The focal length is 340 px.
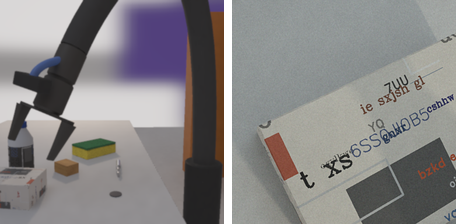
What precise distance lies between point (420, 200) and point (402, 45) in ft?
0.350

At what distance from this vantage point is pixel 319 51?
8.43 inches

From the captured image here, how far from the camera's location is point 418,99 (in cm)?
17.9

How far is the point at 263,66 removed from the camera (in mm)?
204

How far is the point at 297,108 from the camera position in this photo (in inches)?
6.37

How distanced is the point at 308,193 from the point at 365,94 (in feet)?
0.184

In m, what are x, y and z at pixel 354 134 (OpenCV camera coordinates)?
(0.005, 0.011, 0.168)

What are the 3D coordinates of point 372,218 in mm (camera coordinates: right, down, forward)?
(14, 52, 165)

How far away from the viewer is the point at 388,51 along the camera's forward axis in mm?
227

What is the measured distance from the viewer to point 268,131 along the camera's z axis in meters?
0.157

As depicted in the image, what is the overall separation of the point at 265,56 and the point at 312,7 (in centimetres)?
4.5

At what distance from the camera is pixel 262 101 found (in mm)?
202

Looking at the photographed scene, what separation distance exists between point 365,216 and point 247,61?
4.46 inches

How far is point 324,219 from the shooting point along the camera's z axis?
15.9cm

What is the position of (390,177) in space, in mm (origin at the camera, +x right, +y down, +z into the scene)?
(23, 33, 170)

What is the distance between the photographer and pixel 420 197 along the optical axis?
0.568ft

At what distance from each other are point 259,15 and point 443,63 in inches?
4.46
